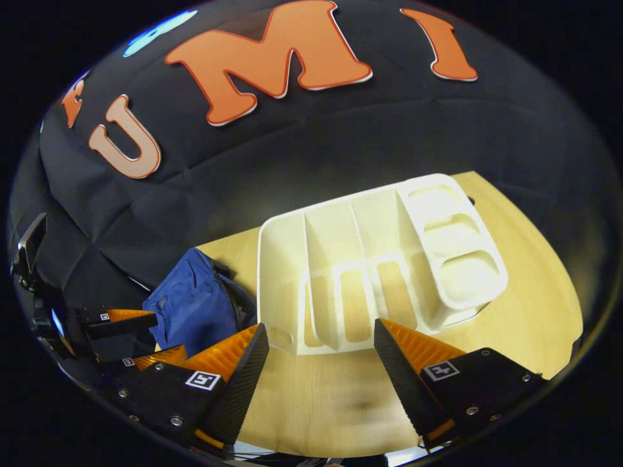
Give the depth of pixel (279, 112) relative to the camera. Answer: The depth is 36.6 cm.
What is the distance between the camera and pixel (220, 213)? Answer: About 60.7 cm from the camera.
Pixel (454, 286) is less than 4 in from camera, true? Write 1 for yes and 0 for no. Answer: 0
